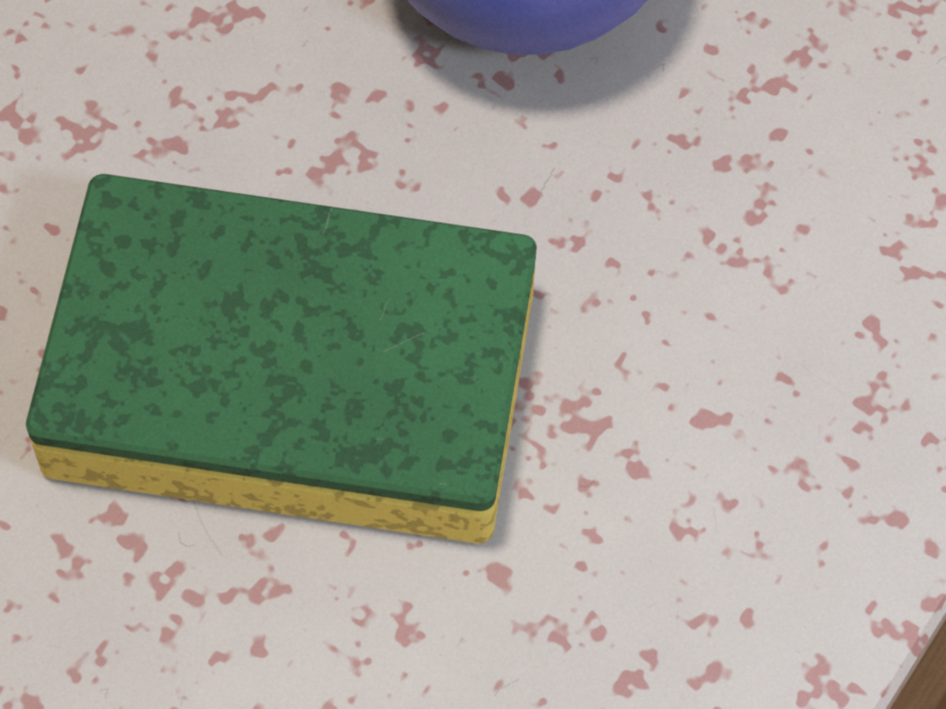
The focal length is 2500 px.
### Tell me how far into the scene the spot at (635, 406) sits, measured from the camera. Measure in millimeters. Answer in JSON.
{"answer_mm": 544}

### distance the sponge @ (285, 358) and the spot at (635, 406)
Measure in millimeters. Answer in JSON.
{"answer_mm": 78}

### How far off is the sponge @ (285, 358) from whoever took this picture (millimeters)? Answer in JSON.
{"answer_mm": 521}

### Say the depth of the spot at (347, 282). Measure in millimeters. Answer in JSON.
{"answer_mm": 529}

### How far apart are the spot at (492, 38) and the spot at (594, 100) in real space, point to point (millimeters)? Answer in JSON.
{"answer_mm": 38}

### What distance is the spot at (532, 49) from the camera at (millimeters)? Answer in JSON.
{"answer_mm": 556}

### distance from camera to the spot at (454, 338) (millimeters)? Answer in JSON.
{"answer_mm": 524}

### What is the distance between the spot at (605, 317) and the spot at (347, 282), measured point to point (millimeters)? Answer in JSON.
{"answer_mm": 62}

